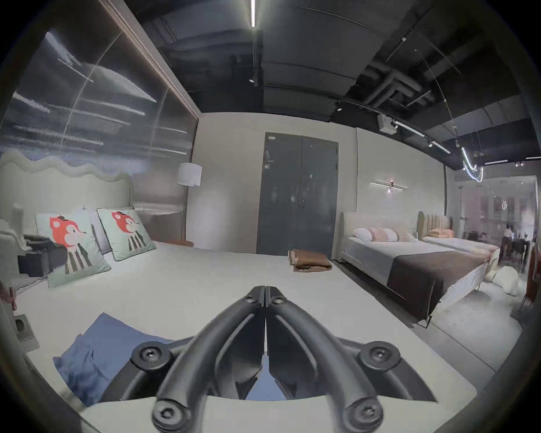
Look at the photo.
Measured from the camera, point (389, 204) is 118.1 inches away.
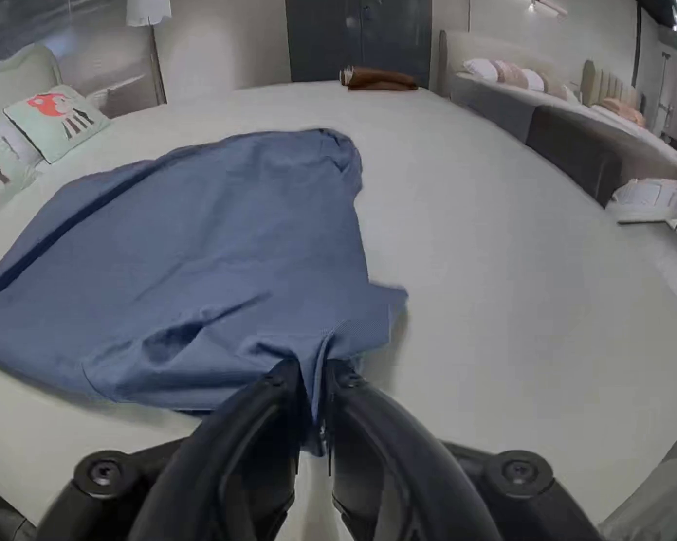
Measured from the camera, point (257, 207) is 11.3 inches away.
